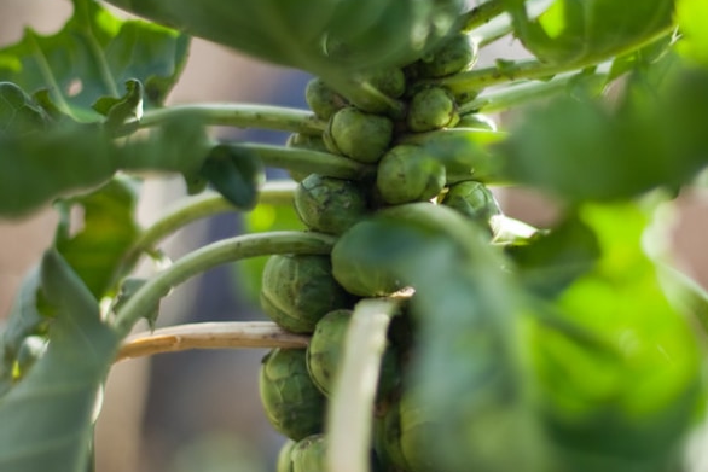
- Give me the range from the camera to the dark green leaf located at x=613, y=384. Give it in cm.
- 42.6 centimeters.
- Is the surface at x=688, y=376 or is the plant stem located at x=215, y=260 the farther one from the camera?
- The plant stem located at x=215, y=260.
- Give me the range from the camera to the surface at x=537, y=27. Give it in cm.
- 58.4 centimeters.
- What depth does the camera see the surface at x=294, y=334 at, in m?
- 0.618 meters.
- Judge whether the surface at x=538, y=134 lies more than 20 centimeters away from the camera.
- Yes.
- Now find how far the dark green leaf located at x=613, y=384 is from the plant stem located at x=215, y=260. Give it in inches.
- 8.9 inches.
